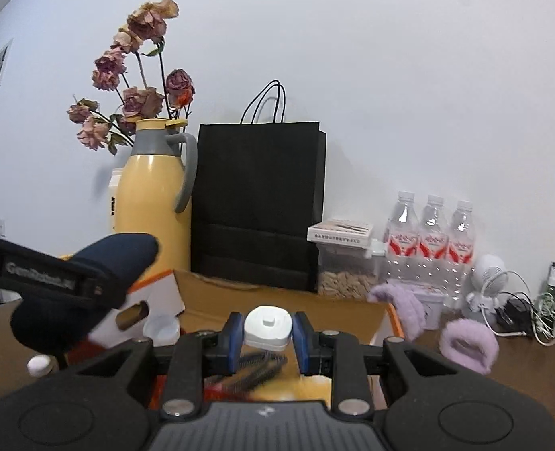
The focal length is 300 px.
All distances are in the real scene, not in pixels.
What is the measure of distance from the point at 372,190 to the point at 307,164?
16.9 centimetres

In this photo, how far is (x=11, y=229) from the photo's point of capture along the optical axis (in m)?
1.019

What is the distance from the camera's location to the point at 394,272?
20.86 inches

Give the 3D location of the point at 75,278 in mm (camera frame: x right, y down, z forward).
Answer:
(-87, 21, 106)

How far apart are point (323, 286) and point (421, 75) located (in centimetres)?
47.9

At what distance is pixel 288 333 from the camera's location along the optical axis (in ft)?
0.390

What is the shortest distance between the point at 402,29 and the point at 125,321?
744 mm

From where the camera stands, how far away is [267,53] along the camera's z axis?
1.987 ft

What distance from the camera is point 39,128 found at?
0.881 meters

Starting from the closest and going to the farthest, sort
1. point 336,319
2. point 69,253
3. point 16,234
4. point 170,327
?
point 170,327 → point 336,319 → point 69,253 → point 16,234

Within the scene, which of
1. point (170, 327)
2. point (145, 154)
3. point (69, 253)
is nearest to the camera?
point (170, 327)

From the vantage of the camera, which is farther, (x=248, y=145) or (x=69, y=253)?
(x=69, y=253)

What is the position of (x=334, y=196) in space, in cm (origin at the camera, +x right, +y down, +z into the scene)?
(11.6, -6.1, 60.4)

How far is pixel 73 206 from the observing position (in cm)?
84.2

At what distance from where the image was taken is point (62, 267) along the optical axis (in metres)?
0.100

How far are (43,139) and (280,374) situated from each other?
1217 mm

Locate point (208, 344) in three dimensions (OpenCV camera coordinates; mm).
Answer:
(-23, 39, 92)

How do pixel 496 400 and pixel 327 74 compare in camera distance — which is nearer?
pixel 496 400

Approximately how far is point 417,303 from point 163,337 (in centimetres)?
34.0

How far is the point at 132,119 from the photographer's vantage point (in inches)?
19.14

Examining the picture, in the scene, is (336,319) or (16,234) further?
(16,234)

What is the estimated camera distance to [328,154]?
599 millimetres
